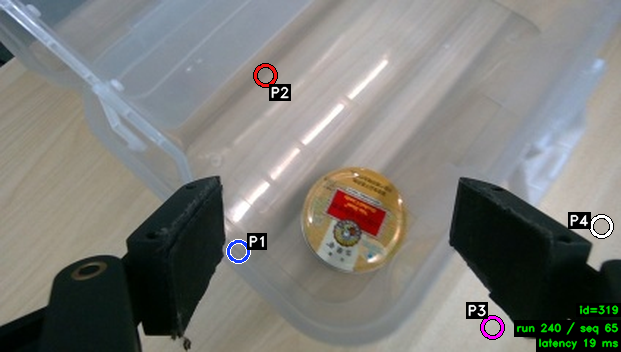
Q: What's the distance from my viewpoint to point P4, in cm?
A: 23 cm
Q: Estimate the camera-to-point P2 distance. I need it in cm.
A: 28 cm
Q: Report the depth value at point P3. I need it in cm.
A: 21 cm
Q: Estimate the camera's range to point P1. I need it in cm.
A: 23 cm
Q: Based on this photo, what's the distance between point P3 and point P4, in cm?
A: 11 cm
